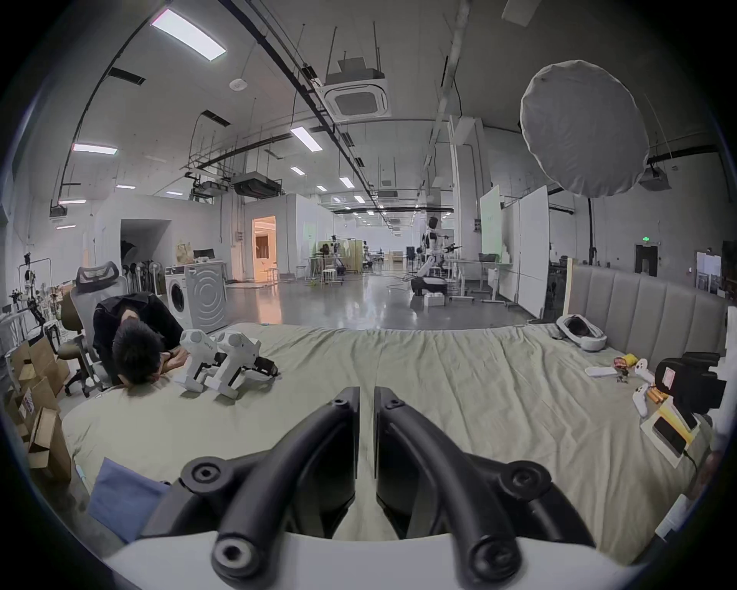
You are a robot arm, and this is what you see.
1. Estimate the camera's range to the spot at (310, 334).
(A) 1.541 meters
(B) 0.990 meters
(B) 0.990 meters
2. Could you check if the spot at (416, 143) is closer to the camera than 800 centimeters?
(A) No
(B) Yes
(B) Yes
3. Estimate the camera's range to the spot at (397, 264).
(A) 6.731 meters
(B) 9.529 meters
(A) 6.731 meters
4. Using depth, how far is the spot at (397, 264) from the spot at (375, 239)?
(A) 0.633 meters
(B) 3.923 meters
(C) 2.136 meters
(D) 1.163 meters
(D) 1.163 meters
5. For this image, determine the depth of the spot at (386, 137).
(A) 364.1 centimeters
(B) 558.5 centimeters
(B) 558.5 centimeters
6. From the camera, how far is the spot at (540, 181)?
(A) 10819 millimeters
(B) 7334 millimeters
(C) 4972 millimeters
(C) 4972 millimeters
